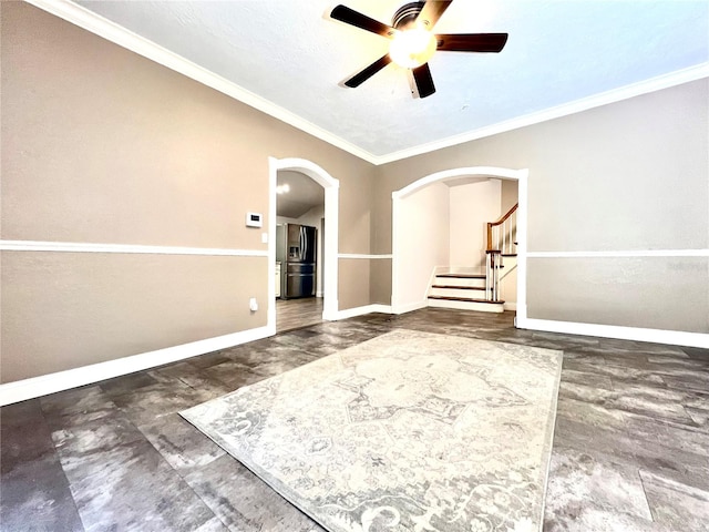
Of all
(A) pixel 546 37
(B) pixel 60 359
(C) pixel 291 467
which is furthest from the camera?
(A) pixel 546 37

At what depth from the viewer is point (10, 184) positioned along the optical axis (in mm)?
1811

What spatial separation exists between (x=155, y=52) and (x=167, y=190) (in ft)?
3.96

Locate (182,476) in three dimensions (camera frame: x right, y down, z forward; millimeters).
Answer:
(-714, 871, 1131)

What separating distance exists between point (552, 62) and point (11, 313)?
4.85 meters

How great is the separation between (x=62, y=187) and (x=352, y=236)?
3.47 metres

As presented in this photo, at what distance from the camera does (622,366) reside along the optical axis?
2318 mm

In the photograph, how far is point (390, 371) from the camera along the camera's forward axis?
225 centimetres

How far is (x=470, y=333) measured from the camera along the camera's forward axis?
139 inches

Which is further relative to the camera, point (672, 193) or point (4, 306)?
point (672, 193)

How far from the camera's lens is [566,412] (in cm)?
161

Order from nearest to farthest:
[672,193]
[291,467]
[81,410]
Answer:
[291,467] → [81,410] → [672,193]

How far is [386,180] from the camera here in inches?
200

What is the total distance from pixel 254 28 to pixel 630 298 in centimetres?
470

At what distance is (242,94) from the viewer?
307cm

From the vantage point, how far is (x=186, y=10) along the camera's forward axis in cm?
208

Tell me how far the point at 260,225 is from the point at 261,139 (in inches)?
41.3

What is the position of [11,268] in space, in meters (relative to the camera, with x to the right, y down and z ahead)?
(-2.28, 0.02, 1.82)

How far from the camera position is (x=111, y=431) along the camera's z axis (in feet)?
4.74

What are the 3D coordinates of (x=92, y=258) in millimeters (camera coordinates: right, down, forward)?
(-2045, -56, 2129)

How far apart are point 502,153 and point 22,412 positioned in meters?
5.32

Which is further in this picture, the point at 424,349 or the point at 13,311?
the point at 424,349

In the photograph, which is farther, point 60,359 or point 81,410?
point 60,359
